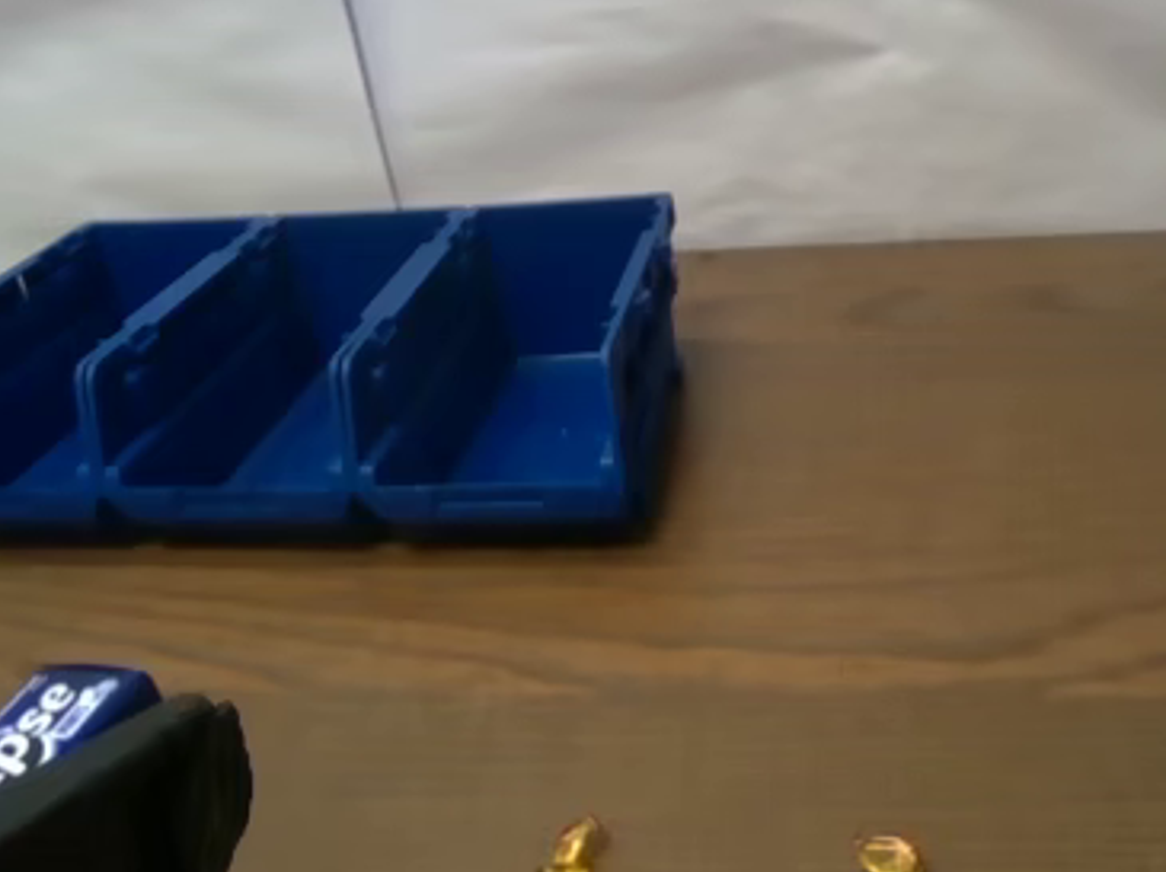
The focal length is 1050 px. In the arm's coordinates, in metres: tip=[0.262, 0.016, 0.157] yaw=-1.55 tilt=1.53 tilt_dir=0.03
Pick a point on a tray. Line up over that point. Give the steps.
Tray: pixel (643, 346)
Spot straight below the gripper: below the image
Error right in the image ≈ -0.055 m
Error up in the image ≈ 0.284 m
Image right, in the arm's axes = (cos(yaw), sin(yaw)) = (cos(-1.55), sin(-1.55)) = (0.021, -1.000)
Image up, in the arm's axes = (-sin(yaw), cos(yaw)) = (1.000, 0.021)
Move = error right × image right + error up × image up = -0.055 × (0.021, -1.000) + 0.284 × (1.000, 0.021) = (0.283, 0.061) m
Goal = tip + move = (0.262, 0.016) + (0.283, 0.061) = (0.545, 0.077) m
Length of the move = √(0.283² + 0.061²) = 0.289 m
Lined up already (within 0.02 m)? 0.289 ≥ 0.02, so no
